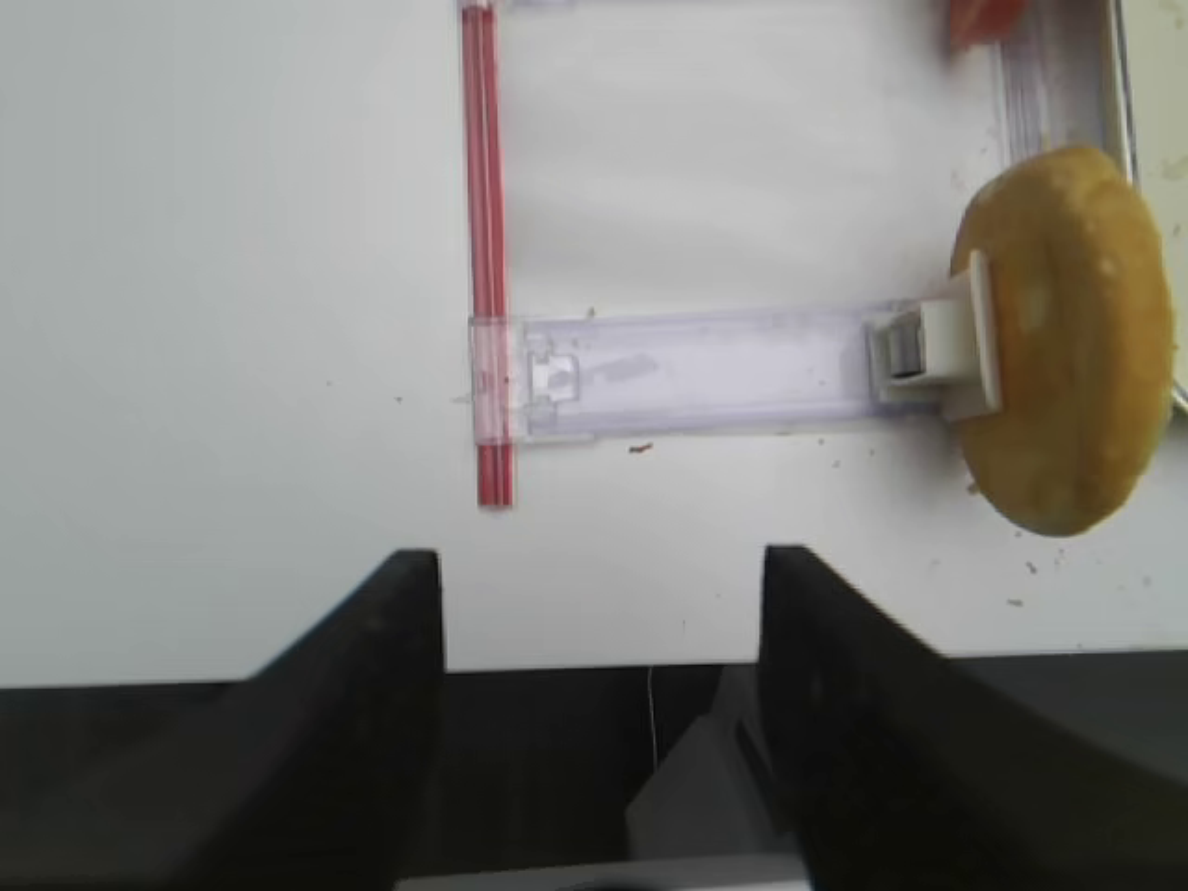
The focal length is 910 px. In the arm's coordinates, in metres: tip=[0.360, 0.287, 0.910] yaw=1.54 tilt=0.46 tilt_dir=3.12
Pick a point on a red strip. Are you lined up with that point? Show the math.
Red strip: at (479, 75)
Going straight down, the gripper lands at: (597, 541)
Gap right in the picture ≈ -0.036 m
Gap up in the picture ≈ 0.145 m
Picture right, in the arm's axes = (cos(yaw), sin(yaw)) = (cos(1.54), sin(1.54)) = (0.031, 1.000)
Picture up, in the arm's axes = (-sin(yaw), cos(yaw)) = (-1.000, 0.031)
Move = gap right × picture right + gap up × picture up = -0.036 × (0.031, 1.000) + 0.145 × (-1.000, 0.031) = (-0.146, -0.032) m
Target = tip + move = (0.360, 0.287) + (-0.146, -0.032) = (0.214, 0.255) m
Length of the move = √((-0.146)² + (-0.032)²) = 0.149 m
Lined up (within 0.02 m)? 0.149 ≥ 0.02, so no
